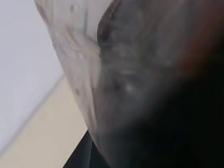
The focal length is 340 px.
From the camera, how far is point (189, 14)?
0.216ft

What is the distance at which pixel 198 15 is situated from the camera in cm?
6.5

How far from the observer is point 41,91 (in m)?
0.641

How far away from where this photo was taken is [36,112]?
2.046 feet
